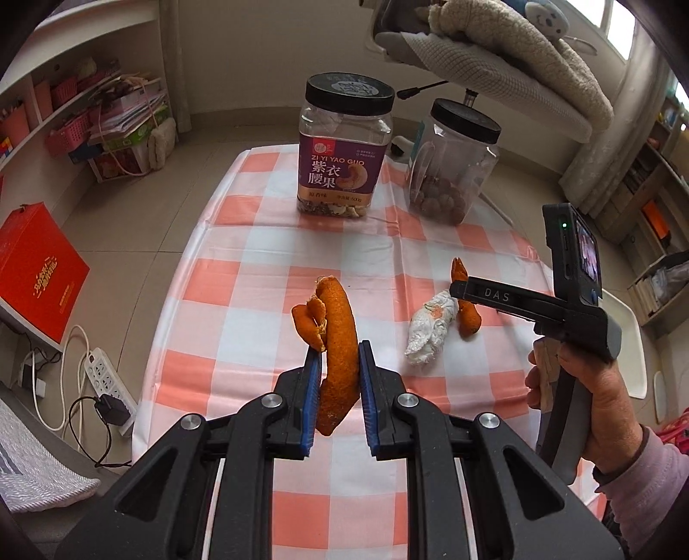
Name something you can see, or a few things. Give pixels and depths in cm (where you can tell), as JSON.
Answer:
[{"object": "curled orange peel", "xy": [338, 345], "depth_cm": 10.8}, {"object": "red box", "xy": [39, 267]}, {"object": "office chair", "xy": [495, 56]}, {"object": "checked tablecloth", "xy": [259, 276], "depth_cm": 27.7}, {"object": "purple-labelled cashew jar", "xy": [342, 151], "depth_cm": 24.9}, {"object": "power strip", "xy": [106, 379]}]

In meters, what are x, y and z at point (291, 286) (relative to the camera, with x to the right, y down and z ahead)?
(-0.050, 0.001, 0.274)

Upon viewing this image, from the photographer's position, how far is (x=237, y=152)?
0.86 metres

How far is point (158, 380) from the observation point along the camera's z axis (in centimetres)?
20.0

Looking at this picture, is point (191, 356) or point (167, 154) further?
point (167, 154)

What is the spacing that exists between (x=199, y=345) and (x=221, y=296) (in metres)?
0.06

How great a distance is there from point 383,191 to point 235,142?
85.0cm

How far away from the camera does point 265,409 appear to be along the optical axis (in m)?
0.07

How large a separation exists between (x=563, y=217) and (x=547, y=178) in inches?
60.66

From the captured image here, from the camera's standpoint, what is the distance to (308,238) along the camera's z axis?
31.0cm

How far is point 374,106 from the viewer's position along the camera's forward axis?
0.683 feet

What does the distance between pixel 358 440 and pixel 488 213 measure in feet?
1.30

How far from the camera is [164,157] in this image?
79.2 centimetres

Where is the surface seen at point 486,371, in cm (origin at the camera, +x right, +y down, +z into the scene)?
(15.8, 9.2, 24.3)

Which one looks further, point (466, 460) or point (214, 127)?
point (214, 127)

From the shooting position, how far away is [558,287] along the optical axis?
14.3cm

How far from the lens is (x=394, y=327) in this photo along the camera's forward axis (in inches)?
10.23

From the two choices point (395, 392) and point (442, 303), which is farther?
point (442, 303)
